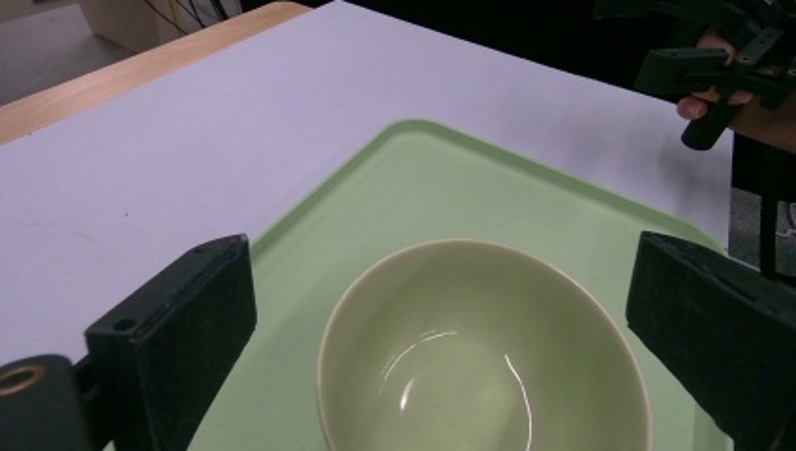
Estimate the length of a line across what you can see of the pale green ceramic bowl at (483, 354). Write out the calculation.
Actual size ~ 12.1 cm
Edge pixels: (321, 345), (627, 345)
Size in pixels = 627 - 321 = 306 px
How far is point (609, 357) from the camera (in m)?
0.167
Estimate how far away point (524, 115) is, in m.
0.399
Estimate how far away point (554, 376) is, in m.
0.192
